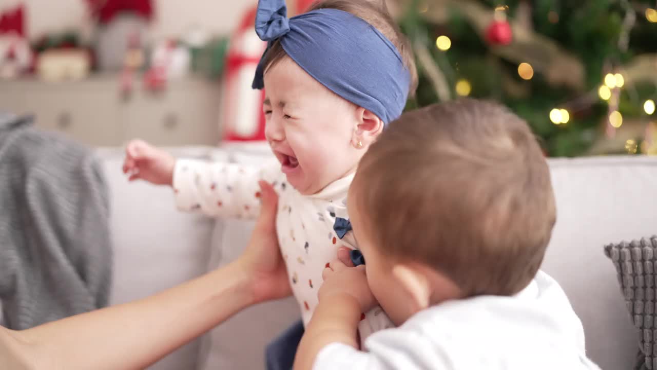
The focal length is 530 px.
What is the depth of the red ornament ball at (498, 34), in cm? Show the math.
Opposite edges: (484, 33), (512, 33)
Physical size ≈ 10.7 cm
Size in the image = 512 − 484 = 28 px
Distance = focal length × physical size / size in the image = 530 × 10.7 / 28 = 202.5 cm
